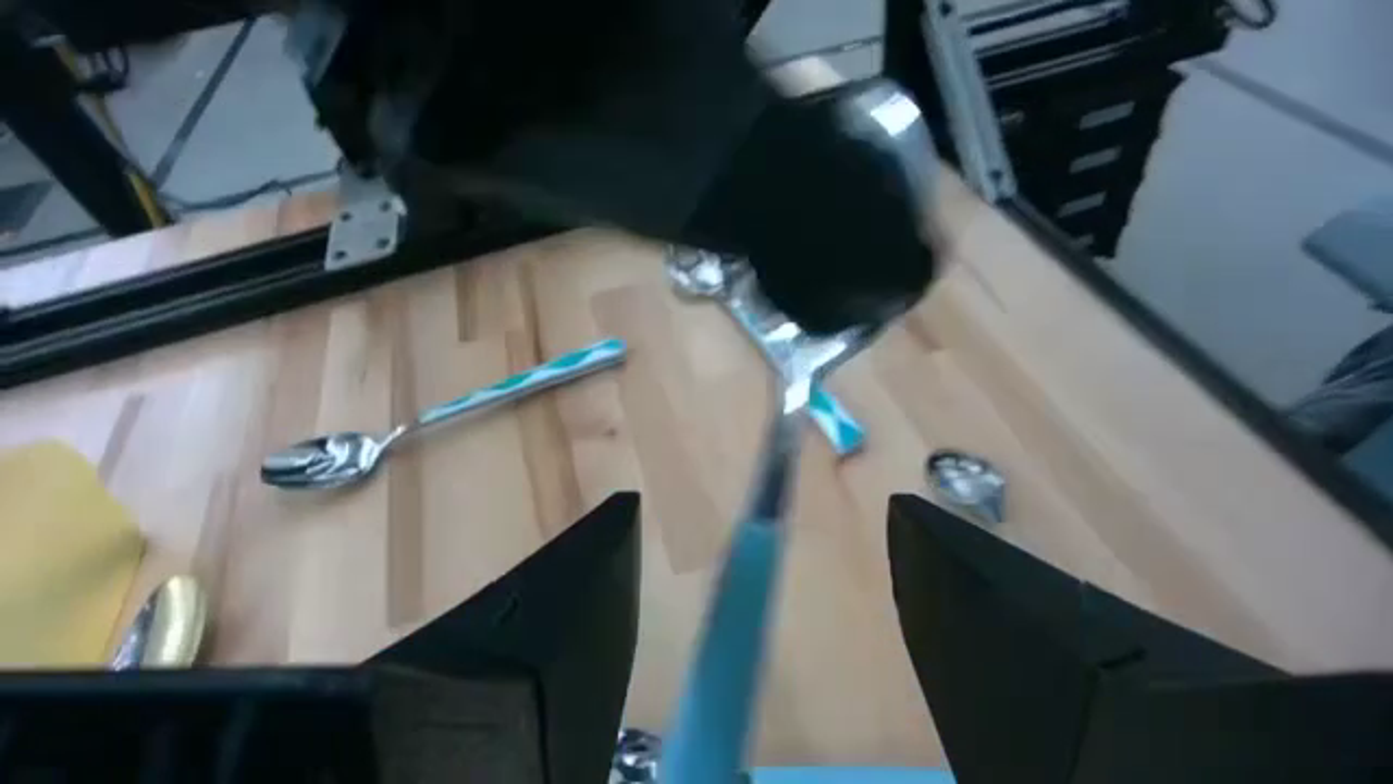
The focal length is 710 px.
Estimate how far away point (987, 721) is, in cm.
7.6
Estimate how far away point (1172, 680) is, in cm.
5.5
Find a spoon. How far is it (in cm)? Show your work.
Position in the image: (969, 482)
Edge pixels: (927, 462), (1004, 499)
Span in pixels = √((1004 − 927)² + (499 − 462)²) = 85 px
Actual span ≈ 3.7 cm
Depth = focal length × actual span ÷ span in pixels = 710 × 3.7 ÷ 85 = 30.9 cm
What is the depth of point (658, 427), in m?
0.375
